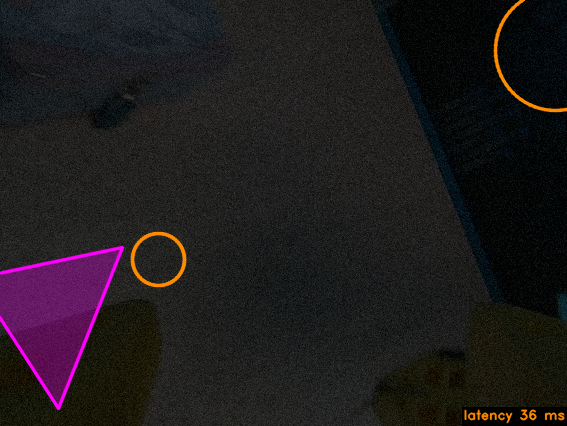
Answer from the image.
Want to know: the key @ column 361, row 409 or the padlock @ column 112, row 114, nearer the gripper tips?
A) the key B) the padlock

B)

